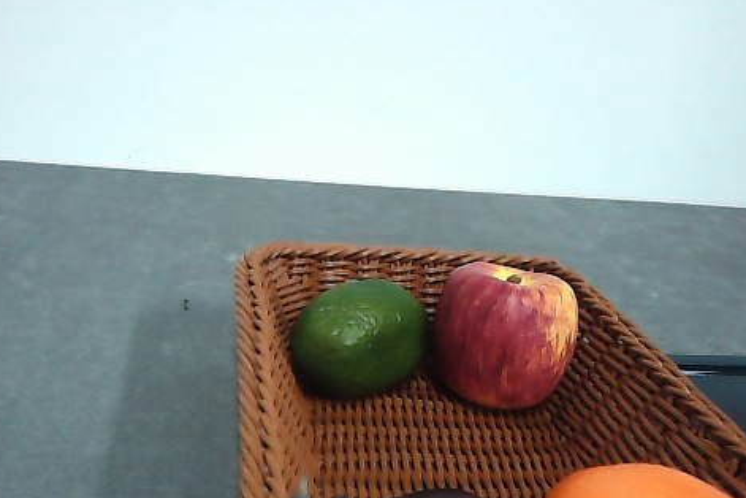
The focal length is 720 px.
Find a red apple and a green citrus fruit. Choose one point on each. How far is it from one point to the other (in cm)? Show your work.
Red apple: pixel (504, 329), depth ≈ 34.0 cm
Green citrus fruit: pixel (360, 340), depth ≈ 34.3 cm
Difference across the image ≈ 6.8 cm
Depth difference = 34.3 - 34.0 = 0.3 cm
Straight-line distance = √(difference across the image² + depth difference²) = √(6.8² + 0.3²) = 6.8 cm
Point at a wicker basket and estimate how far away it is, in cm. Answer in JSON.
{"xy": [624, 405], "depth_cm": 33.7}
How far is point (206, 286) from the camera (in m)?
0.499
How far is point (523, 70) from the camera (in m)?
0.688
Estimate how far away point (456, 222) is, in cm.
66.8
